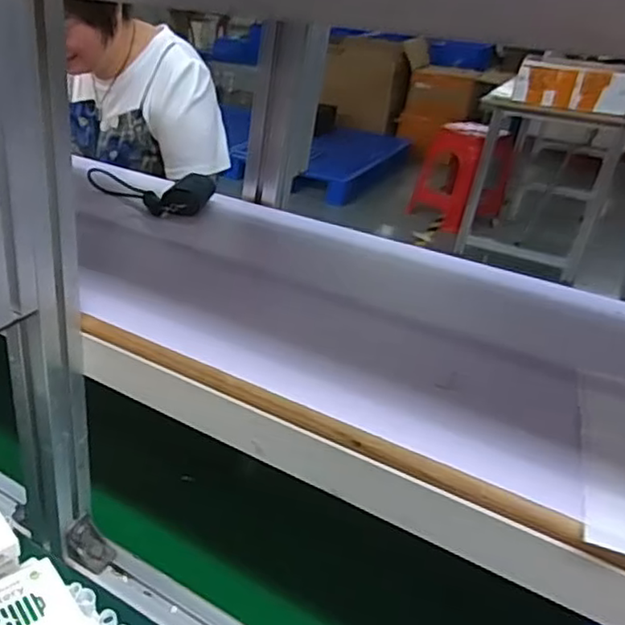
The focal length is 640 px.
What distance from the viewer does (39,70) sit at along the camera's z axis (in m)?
0.347

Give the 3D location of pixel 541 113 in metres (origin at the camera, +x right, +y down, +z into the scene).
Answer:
(0.778, -0.718, 2.562)

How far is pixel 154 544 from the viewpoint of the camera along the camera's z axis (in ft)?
2.093

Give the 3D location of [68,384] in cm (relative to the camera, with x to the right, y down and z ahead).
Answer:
(-19.0, 5.5, 46.2)

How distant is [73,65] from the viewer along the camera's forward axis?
1060 mm

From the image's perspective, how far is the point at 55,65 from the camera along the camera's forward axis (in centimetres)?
36.0

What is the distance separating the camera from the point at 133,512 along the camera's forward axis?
2.093 ft

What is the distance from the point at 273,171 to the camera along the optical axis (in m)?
0.693

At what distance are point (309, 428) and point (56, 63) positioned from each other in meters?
0.267

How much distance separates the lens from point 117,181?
66.3 cm

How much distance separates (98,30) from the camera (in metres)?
1.023

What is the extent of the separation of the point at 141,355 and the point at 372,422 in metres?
0.161

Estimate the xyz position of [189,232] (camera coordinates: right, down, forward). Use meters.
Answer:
(-0.131, -0.081, 0.638)

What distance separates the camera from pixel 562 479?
39.1 cm
